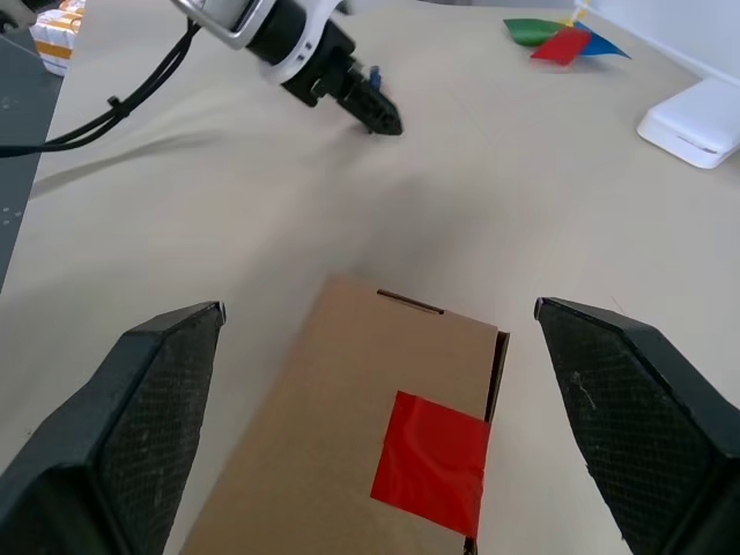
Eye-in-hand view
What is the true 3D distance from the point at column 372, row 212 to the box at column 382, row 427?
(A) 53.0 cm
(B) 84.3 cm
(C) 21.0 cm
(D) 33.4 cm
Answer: C
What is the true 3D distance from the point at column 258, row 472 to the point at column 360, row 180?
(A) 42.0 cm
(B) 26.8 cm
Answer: B
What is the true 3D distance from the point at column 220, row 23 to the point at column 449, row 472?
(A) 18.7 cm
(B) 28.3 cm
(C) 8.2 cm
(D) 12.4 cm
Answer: B
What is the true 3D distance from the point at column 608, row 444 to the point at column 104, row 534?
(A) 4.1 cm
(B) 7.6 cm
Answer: B
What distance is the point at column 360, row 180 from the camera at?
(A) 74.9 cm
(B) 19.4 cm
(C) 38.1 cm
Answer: C
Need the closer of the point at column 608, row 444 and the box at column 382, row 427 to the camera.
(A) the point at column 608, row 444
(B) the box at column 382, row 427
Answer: A
